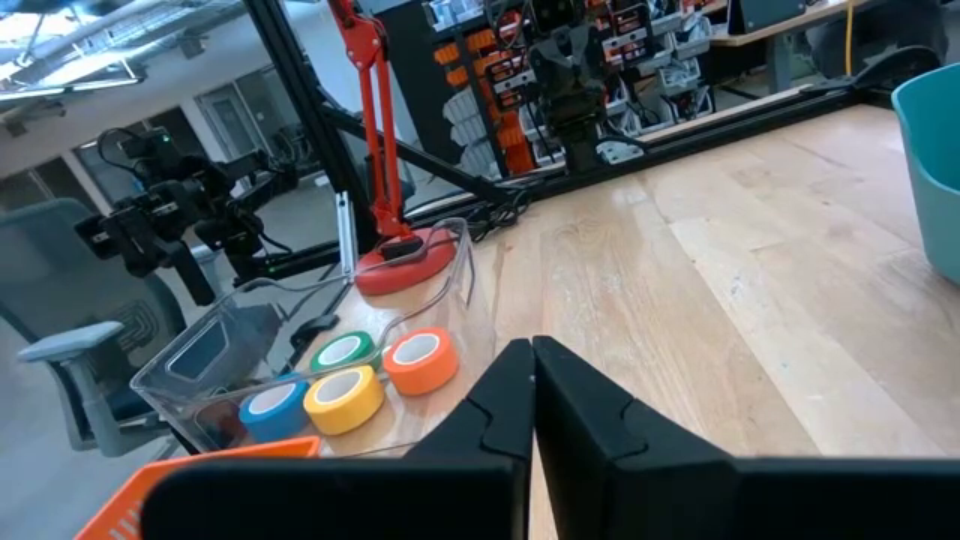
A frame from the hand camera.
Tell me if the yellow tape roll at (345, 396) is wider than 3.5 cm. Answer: yes
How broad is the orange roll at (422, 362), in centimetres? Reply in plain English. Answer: The width of the orange roll at (422, 362) is 5.7 cm.
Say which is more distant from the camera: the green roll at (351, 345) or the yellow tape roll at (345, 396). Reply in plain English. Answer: Comparing the green roll at (351, 345) with the yellow tape roll at (345, 396), the object at greater depth is the green roll.
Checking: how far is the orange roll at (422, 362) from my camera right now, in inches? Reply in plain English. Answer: The depth of the orange roll at (422, 362) is 15.7 in.
